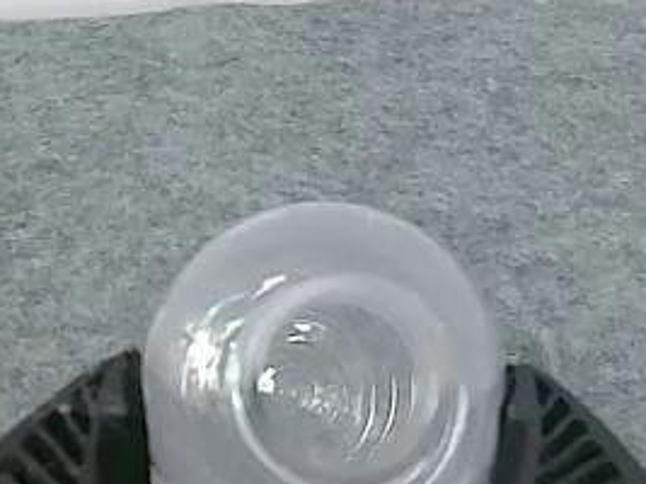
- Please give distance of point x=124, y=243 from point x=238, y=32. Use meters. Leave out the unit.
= 0.132
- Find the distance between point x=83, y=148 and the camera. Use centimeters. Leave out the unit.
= 41.6
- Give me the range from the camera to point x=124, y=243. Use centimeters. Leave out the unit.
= 38.3
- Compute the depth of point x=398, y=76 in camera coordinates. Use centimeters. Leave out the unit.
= 45.6
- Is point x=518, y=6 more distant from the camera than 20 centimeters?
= Yes
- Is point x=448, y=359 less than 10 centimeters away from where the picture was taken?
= No
